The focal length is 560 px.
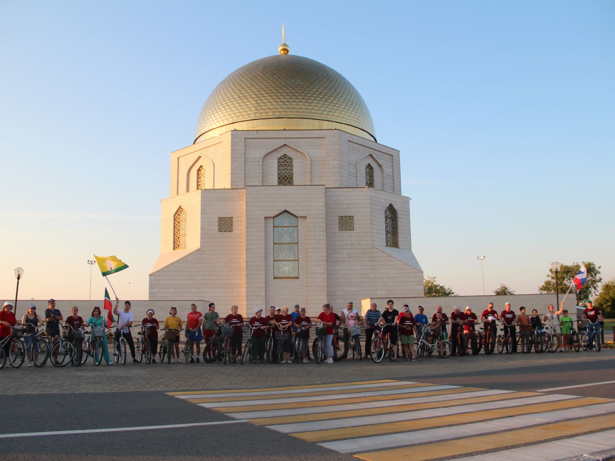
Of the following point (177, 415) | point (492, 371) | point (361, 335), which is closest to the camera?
point (177, 415)

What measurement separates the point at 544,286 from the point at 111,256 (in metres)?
64.4

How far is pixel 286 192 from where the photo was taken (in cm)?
2658

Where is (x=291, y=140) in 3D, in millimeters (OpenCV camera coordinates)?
(-813, -4592, 28566)

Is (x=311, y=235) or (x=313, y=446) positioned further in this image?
(x=311, y=235)

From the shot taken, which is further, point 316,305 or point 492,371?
point 316,305

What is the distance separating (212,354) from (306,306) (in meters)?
11.5

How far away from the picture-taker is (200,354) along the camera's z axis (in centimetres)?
1637

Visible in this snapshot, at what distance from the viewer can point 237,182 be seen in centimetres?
2798

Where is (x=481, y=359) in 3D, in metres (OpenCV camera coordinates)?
(4.22, 3.14, 13.68)

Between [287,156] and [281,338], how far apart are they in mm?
16388

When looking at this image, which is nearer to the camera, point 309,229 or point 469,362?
point 469,362

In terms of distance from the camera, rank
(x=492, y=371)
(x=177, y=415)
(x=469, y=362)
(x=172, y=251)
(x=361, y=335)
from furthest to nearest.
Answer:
(x=172, y=251), (x=361, y=335), (x=469, y=362), (x=492, y=371), (x=177, y=415)

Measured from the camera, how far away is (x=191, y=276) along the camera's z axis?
26.0 m

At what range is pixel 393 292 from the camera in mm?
26120

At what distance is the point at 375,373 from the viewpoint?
10746 millimetres

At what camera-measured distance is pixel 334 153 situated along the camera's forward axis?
28.5 meters

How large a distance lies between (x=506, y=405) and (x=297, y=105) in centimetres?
2484

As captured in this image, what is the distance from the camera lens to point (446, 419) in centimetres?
579

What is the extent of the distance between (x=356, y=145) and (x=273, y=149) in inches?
180

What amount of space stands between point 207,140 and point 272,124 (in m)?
3.62

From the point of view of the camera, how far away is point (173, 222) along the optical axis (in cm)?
2896

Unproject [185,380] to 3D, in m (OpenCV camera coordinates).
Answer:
(-2.12, 2.62, 9.70)
